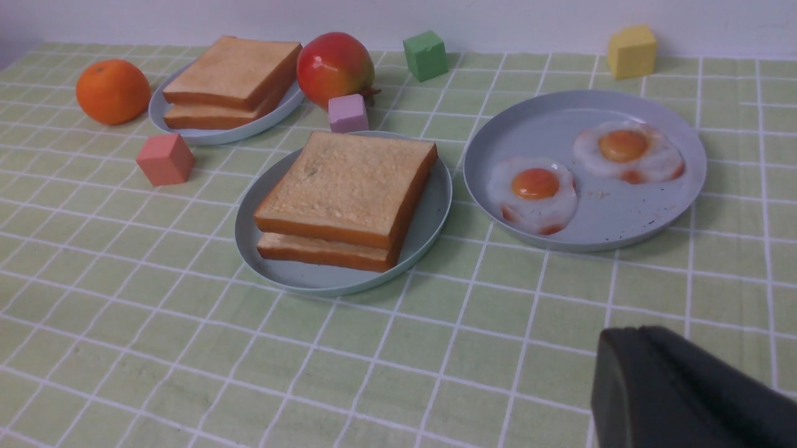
How wide is the pink cube at (164, 159), for grasping purposes?

Around 4.9 cm.

What width must the gripper clear to close on the toast at (344, 198)?

Around 11.5 cm.

